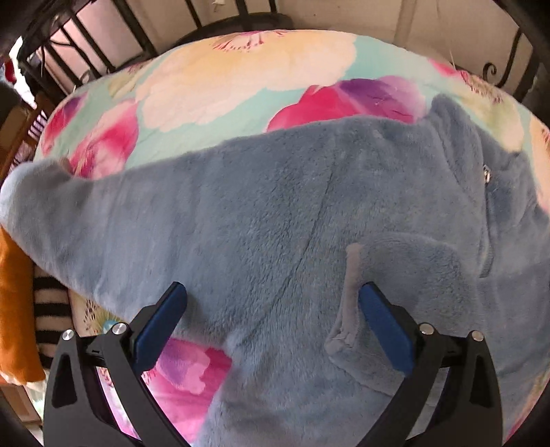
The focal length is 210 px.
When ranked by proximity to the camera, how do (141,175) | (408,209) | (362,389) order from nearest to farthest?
(362,389)
(408,209)
(141,175)

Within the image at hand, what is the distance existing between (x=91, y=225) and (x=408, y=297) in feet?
0.874

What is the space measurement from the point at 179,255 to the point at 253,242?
0.050m

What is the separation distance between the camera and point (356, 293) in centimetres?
10.2

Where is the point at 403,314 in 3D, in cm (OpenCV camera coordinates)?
(5.5, 3.8, 7.1)

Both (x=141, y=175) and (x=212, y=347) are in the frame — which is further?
(x=141, y=175)

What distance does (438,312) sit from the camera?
0.084m

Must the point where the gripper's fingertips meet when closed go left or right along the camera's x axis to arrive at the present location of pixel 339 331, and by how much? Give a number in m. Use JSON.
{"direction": "right", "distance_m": 0.036}

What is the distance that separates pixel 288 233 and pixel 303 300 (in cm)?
3.7

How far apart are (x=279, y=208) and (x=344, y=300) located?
0.205ft

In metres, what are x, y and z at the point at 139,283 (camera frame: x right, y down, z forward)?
(-0.096, 0.042, 0.128)

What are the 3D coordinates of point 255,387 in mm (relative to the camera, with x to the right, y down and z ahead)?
(-10, 92, 94)

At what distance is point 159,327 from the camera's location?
75mm

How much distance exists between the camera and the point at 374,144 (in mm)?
123

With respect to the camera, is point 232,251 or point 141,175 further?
point 141,175

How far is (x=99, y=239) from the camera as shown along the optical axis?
15.0 cm

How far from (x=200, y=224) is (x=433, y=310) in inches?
5.91

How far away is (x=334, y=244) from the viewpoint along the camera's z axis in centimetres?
11.1

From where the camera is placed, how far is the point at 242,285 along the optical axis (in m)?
0.112

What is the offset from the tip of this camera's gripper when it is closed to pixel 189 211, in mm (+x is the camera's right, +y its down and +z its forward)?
(-56, -44, 3)

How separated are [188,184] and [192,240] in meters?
0.042

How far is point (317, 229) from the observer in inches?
4.52

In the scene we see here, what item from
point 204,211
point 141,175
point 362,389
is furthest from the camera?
point 141,175

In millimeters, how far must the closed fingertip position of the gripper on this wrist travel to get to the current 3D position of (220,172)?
79

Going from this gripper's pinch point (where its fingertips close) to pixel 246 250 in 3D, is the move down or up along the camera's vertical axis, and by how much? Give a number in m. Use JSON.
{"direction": "up", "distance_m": 0.021}

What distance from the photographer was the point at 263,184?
0.418ft

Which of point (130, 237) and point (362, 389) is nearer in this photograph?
point (362, 389)
